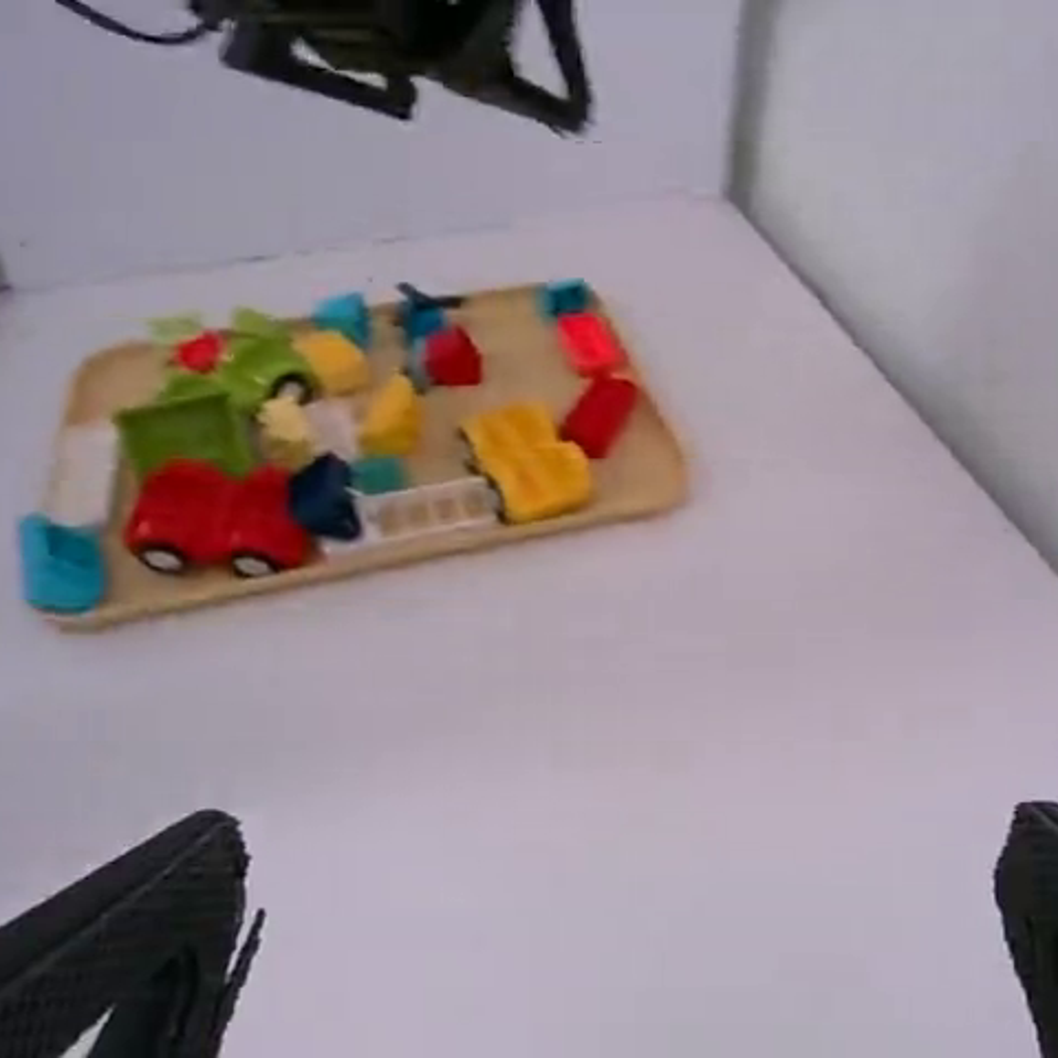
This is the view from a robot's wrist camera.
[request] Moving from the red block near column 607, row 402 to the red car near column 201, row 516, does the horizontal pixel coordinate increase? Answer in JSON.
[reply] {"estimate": "no"}
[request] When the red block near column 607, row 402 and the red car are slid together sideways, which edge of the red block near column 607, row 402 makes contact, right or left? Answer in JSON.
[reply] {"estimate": "left"}
